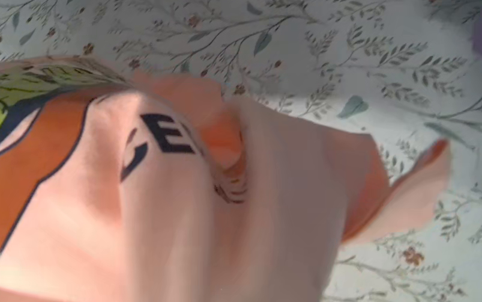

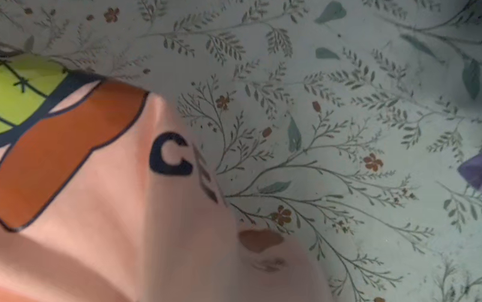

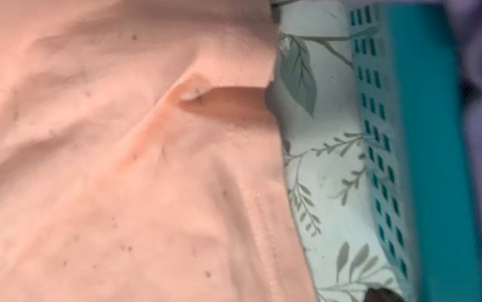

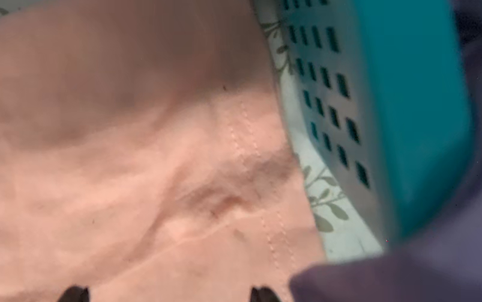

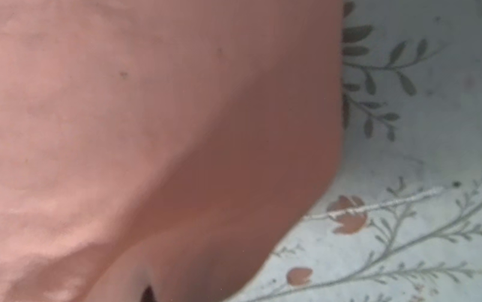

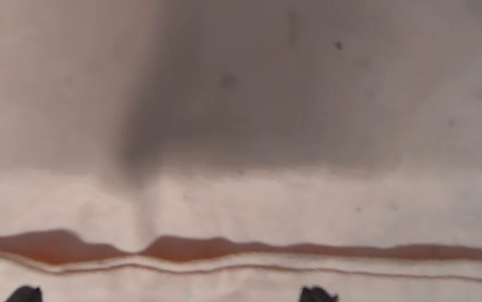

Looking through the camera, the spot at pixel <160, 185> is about 14.0 cm away.
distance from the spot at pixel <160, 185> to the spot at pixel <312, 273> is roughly 6.3 cm
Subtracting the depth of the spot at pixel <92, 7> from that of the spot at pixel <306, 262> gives 4.0 cm.
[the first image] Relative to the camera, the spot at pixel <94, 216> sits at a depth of 10.8 cm.
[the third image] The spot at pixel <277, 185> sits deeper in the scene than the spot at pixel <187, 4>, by 3.2 cm.
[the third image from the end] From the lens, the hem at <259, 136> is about 16.2 cm away.
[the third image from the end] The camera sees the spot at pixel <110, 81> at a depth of 13.4 cm.
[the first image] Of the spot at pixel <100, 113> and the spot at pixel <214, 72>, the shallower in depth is the spot at pixel <100, 113>.
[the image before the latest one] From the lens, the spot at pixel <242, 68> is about 11.6 cm away.
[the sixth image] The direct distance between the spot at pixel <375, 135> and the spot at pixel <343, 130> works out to 1.1 cm.
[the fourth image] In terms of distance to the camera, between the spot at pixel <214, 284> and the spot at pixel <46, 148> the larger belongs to the spot at pixel <214, 284>.
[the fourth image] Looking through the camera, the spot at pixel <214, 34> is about 13.6 cm away.
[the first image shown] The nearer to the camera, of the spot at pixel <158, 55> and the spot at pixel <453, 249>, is the spot at pixel <453, 249>.
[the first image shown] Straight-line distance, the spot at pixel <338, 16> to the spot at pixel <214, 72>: 15.1 cm.
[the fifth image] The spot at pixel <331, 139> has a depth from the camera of 12.4 cm.
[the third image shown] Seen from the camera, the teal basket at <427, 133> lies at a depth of 9.0 cm.
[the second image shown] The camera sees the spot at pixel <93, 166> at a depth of 11.1 cm.
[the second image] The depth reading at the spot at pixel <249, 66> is 38.7 cm.
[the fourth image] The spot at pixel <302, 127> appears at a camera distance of 16.8 cm.
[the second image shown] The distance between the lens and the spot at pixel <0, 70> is 11.6 cm.
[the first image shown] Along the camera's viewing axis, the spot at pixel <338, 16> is 46.2 cm out.
